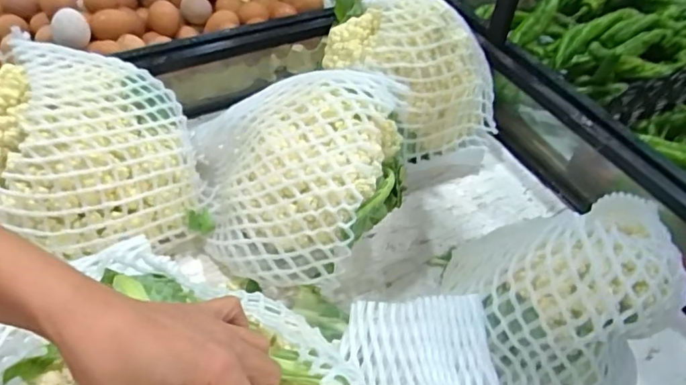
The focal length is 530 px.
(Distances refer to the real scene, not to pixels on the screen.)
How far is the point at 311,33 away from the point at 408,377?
46.8 cm

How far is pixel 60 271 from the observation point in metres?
0.259

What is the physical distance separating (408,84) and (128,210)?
31.8 centimetres

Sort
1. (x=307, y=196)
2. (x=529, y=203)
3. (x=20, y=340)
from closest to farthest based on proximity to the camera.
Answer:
(x=20, y=340)
(x=307, y=196)
(x=529, y=203)

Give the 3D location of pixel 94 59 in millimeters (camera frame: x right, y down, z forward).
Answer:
(-257, -138, 546)

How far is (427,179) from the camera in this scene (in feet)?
2.123

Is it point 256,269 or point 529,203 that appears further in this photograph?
point 529,203

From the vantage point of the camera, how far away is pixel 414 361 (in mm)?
425

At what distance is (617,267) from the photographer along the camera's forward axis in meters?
0.367

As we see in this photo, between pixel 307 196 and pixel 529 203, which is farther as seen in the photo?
pixel 529 203

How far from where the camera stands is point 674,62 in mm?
677

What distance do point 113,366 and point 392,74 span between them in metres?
0.416

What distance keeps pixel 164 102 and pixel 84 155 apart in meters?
0.106

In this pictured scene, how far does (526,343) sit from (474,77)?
12.32 inches

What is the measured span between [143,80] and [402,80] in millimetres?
276

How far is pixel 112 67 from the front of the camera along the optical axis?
0.549 m

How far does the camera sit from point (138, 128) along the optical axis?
0.522 m

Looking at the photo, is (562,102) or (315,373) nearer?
(315,373)

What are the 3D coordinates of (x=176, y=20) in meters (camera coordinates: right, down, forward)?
(-0.248, -0.256, 0.785)

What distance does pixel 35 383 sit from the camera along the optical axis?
334mm

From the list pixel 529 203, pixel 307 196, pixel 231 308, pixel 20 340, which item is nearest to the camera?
pixel 231 308

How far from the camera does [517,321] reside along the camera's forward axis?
15.81 inches

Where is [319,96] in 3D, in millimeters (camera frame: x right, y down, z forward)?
(-23, -94, 515)
